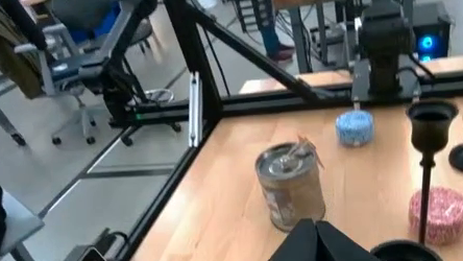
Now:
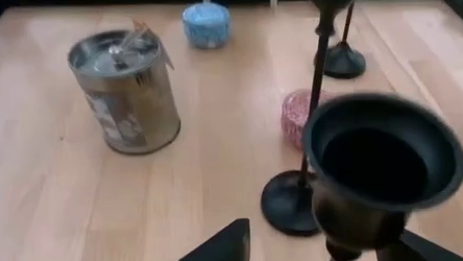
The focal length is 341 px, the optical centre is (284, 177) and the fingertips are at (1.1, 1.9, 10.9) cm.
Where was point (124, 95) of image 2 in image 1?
[287, 190]
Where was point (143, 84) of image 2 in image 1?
[300, 182]
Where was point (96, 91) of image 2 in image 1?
[269, 187]
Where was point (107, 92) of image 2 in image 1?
[276, 188]
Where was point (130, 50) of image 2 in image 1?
[294, 157]
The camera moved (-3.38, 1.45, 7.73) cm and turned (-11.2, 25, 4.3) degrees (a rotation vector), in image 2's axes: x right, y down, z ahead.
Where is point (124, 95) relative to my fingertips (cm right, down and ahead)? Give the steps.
Same point in image 1: (287, 190)
Lens distortion: small
Corrected for the turn = (287, 190) rotated by (11.2, -25, -4.3) degrees = (126, 126)
Shift in y = 126 - 95 = 31 px
Pixels from centre = 126 - 177 = -51 px
Depth = (focal length * move down - pixels from centre * move ahead) / shift = (341 * 1.45 - (-51) * 7.73) / 31 = (494.45 - (-394.23)) / 31 = 888.68 / 31 = 28.7 cm
Right of the camera ~ -13.6 cm
Down from the camera ~ -6.9 cm
From the fingertips = (right, down, depth) - fingertips = (-13.6, -6.9, 28.7) - (1.1, 1.9, 10.9) = (-14.7, -8.8, 17.8) cm
Between the fingers? no
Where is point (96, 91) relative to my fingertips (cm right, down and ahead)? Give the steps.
Same point in image 1: (269, 187)
Lens distortion: small
Corrected for the turn = (269, 187) rotated by (11.2, -25, -4.3) degrees = (103, 123)
Shift in y = 123 - 91 = 32 px
Pixels from centre = 123 - 177 = -54 px
Depth = (focal length * move down - pixels from centre * move ahead) / shift = (341 * 1.45 - (-54) * 7.73) / 32 = (494.45 - (-417.42)) / 32 = 911.87 / 32 = 28.5 cm
Right of the camera ~ -15.9 cm
Down from the camera ~ -7.2 cm
From the fingertips = (right, down, depth) - fingertips = (-15.9, -7.2, 28.5) - (1.1, 1.9, 10.9) = (-17.0, -9.1, 17.6) cm
Between the fingers? no
